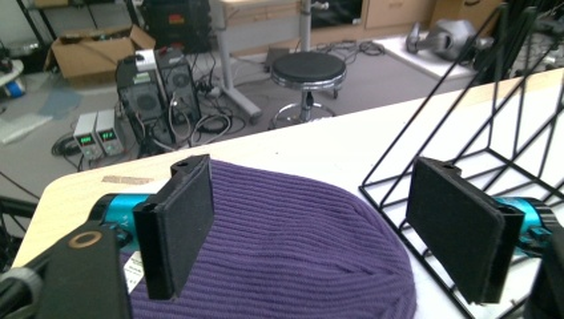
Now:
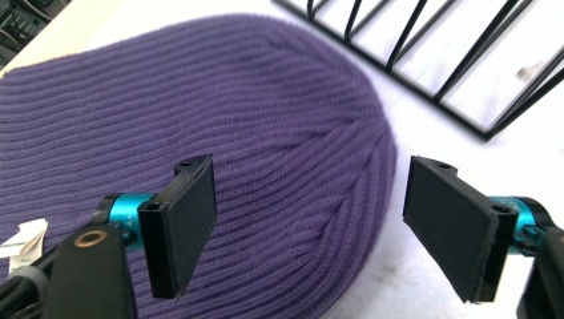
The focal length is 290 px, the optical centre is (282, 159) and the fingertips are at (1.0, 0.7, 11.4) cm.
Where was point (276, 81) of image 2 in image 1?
[350, 231]
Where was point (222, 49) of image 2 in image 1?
[324, 201]
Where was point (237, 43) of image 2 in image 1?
[334, 201]
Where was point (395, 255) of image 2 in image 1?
out of view
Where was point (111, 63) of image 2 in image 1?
[254, 177]
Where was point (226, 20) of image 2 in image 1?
[332, 187]
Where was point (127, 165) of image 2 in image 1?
[236, 234]
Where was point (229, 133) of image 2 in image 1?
[311, 245]
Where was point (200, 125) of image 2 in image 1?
[295, 233]
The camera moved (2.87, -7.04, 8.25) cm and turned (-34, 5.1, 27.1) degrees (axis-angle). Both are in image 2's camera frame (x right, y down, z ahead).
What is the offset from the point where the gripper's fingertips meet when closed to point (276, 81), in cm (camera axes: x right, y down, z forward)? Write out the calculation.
Match in image 1: (350, 231)
Lens distortion: small
With the camera's turn undone = (350, 231) rotated by (34, -5.1, -27.1) degrees = (311, 24)
Parallax in y = 24 - 81 = -57 px
Pixels from centre = 24 - 159 = -135 px
Depth = (focal length * move down - pixels from centre * move ahead) / parallax = (290 * (-7.04) - (-135) * 8.25) / (-57) = (-2041.6 - (-1113.75)) / (-57) = -927.85 / (-57) = 16.3 cm
Right of the camera = (x - centre x) * depth / focal length = (276 - 282) * 16.3 / 290 = -0.3 cm
Down from the camera = (y - centre y) * depth / focal length = (81 - 159) * 16.3 / 290 = -4.4 cm
From the fingertips = (right, down, depth) - fingertips = (-0.3, -4.4, 16.3) - (1.0, 0.7, 11.4) = (-1.3, -5.1, 4.9) cm
Between the fingers? no
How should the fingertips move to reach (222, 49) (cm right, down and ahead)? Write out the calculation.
Match in image 1: (324, 201)
Lens distortion: small
With the camera's turn undone = (324, 201) rotated by (34, -5.1, -27.1) degrees = (273, 5)
Parallax in x = 273 - 222 = 51 px
Pixels from centre = 273 - 282 = -9 px
Depth = (focal length * move right - pixels from centre * move ahead) / parallax = (290 * 2.87 - (-9) * 8.25) / 51 = (832.3 - (-74.25)) / 51 = 906.55 / 51 = 17.8 cm
Right of the camera = (x - centre x) * depth / focal length = (222 - 282) * 17.8 / 290 = -3.7 cm
Down from the camera = (y - centre y) * depth / focal length = (49 - 159) * 17.8 / 290 = -6.8 cm
From the fingertips = (right, down, depth) - fingertips = (-3.7, -6.8, 17.8) - (1.0, 0.7, 11.4) = (-4.7, -7.5, 6.4) cm
Between the fingers? no
